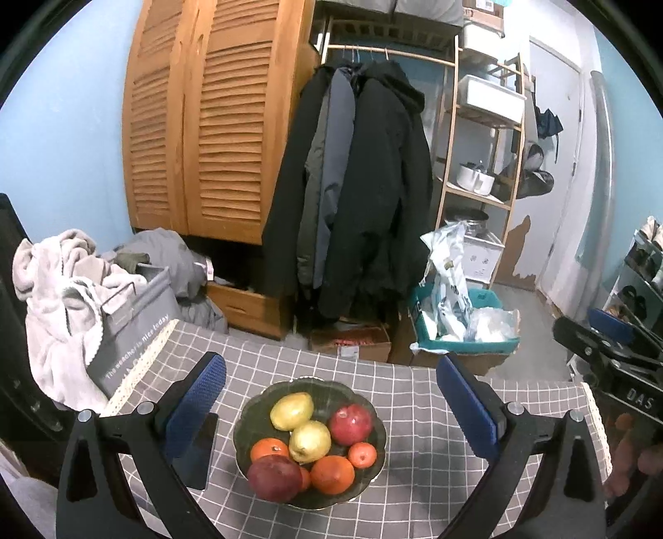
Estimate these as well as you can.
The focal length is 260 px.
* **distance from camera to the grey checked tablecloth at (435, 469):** 30.9 cm
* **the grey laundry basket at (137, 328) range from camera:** 43.3 cm
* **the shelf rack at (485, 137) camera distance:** 85.4 cm
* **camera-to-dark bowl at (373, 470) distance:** 29.3 cm
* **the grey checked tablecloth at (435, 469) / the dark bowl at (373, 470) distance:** 11.7 cm
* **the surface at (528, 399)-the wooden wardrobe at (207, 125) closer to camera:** the surface at (528, 399)
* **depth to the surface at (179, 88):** 55.1 cm
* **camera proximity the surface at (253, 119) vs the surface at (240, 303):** the surface at (253, 119)
